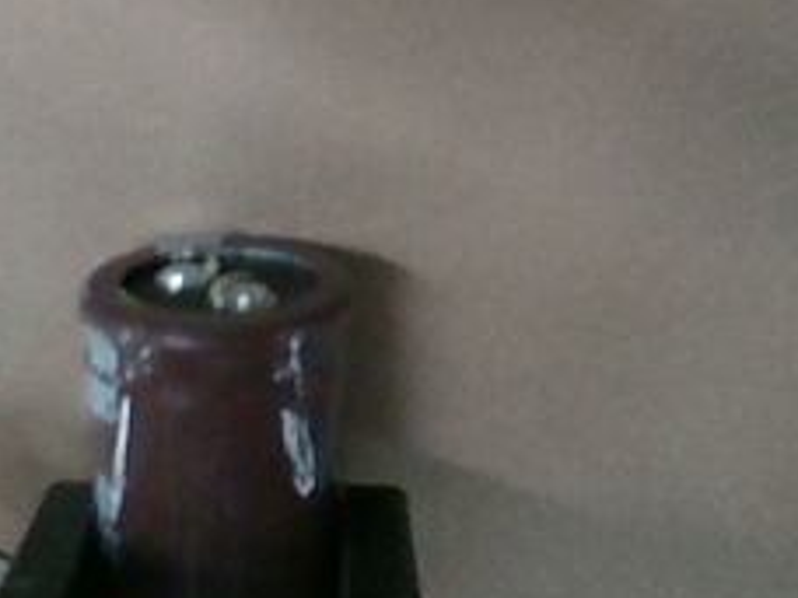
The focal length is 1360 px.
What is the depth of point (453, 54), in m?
0.153
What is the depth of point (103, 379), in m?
0.144
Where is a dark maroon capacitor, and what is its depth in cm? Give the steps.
Pixel: (215, 435)
Edge pixels: (102, 544), (329, 532)
Span in pixels = √((329 − 102)² + (544 − 532)²) = 227 px
Actual span ≈ 2.5 cm
Distance = focal length × actual span / span in pixels = 1360 × 2.5 / 227 = 15.0 cm
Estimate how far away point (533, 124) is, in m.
0.154
